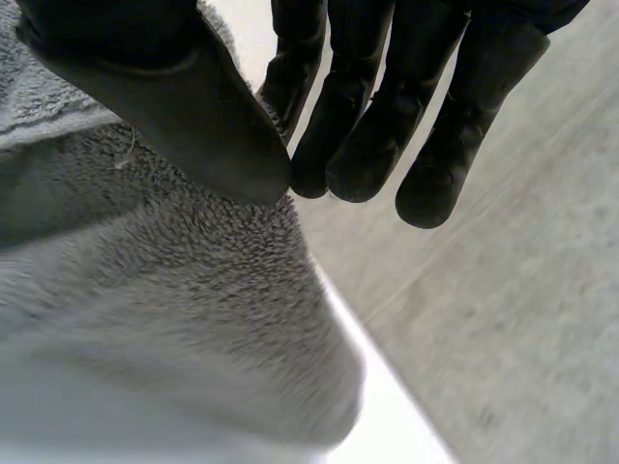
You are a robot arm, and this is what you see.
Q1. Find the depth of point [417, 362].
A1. 56.8 cm.

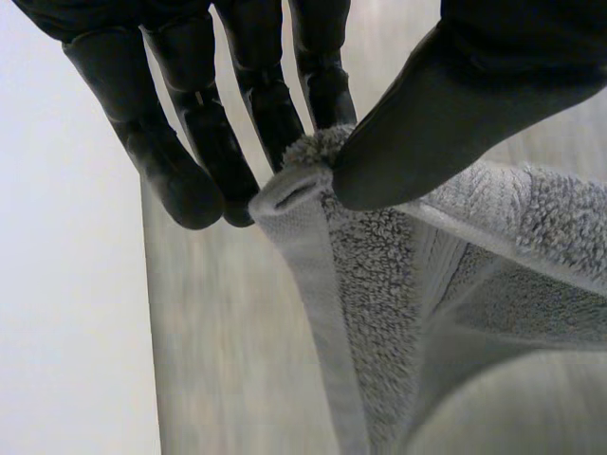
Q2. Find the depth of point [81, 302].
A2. 42.3 cm.

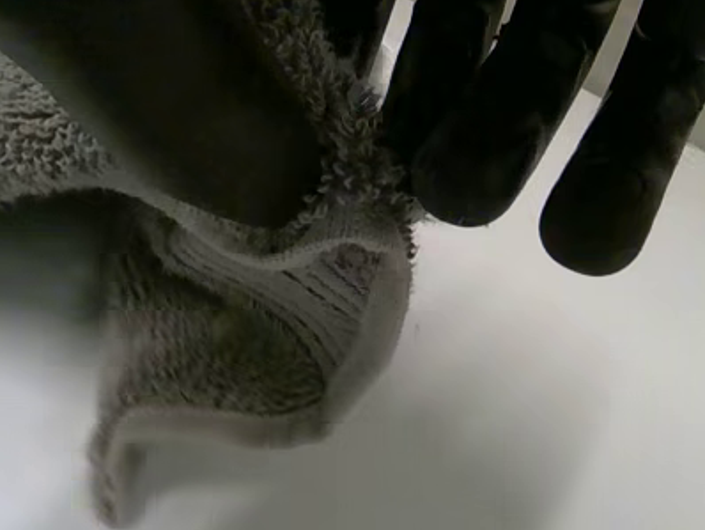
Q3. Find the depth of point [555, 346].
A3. 25.0 cm.

